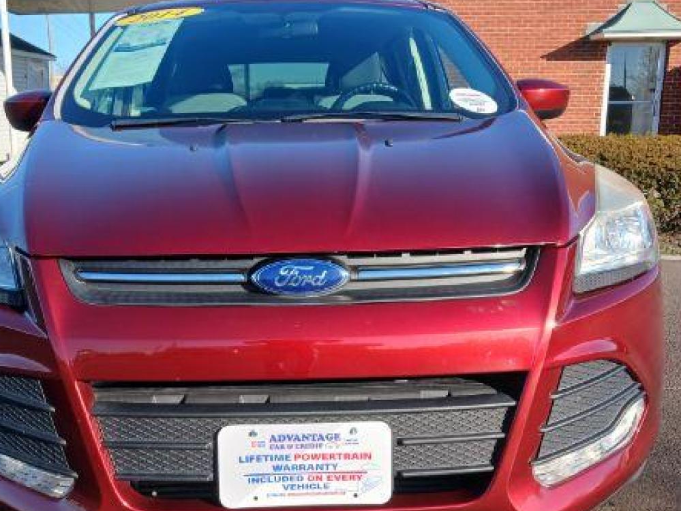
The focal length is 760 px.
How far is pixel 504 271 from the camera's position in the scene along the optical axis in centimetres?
173

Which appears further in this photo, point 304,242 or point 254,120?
point 254,120

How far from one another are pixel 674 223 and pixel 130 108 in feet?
19.2

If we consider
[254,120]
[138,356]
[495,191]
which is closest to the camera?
[138,356]

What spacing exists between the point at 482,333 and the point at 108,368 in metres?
0.79

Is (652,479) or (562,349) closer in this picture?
(562,349)

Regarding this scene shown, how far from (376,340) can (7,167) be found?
1.27 m

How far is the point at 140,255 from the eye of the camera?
5.44ft

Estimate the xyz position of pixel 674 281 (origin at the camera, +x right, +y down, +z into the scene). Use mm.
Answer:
(2352, 189, 5548)

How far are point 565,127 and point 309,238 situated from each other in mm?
11461

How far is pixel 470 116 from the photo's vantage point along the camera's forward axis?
98.1 inches

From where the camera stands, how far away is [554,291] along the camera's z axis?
67.2 inches

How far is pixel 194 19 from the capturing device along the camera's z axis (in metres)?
3.08

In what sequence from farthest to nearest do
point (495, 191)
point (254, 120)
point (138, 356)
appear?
1. point (254, 120)
2. point (495, 191)
3. point (138, 356)

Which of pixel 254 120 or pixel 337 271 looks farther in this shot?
pixel 254 120

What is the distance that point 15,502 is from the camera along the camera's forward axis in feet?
5.55

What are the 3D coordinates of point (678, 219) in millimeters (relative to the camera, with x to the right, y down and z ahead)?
(3042, -324, 7113)

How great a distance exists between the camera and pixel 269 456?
5.25 ft

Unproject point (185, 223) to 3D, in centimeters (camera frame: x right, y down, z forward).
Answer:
(-35, -7, 171)

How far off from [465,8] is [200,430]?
11.3 meters

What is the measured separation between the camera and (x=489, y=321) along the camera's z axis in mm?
1627

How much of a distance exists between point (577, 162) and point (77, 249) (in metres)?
1.43

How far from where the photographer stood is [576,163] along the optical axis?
2232mm
